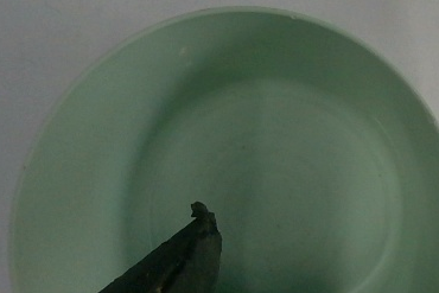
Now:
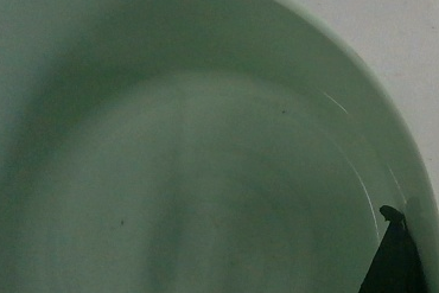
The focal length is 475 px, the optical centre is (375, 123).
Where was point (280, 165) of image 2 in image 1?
[305, 216]
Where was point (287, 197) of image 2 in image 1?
[309, 239]
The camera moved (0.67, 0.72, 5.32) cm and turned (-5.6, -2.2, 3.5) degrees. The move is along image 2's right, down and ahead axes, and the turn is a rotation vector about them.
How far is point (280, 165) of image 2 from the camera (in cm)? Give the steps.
Match in image 1: (305, 216)
Lens distortion: small
Corrected for the turn = (305, 216) rotated by (5.6, 2.2, -3.5) degrees = (329, 172)
Disparity in x = 329 - 280 = 49 px
Pixels from centre = 329 - 375 = -46 px
Depth = (focal length * move right - pixels from centre * move ahead) / disparity = (475 * 0.67 - (-46) * 5.32) / 49 = (318.25 - (-244.72)) / 49 = 562.97 / 49 = 11.5 cm
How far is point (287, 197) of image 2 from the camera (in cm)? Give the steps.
Match in image 1: (309, 239)
Lens distortion: small
Corrected for the turn = (309, 239) rotated by (5.6, 2.2, -3.5) degrees = (334, 194)
Disparity in x = 334 - 287 = 47 px
Pixels from centre = 334 - 375 = -41 px
Depth = (focal length * move right - pixels from centre * move ahead) / disparity = (475 * 0.67 - (-41) * 5.32) / 47 = (318.25 - (-218.12)) / 47 = 536.37 / 47 = 11.4 cm
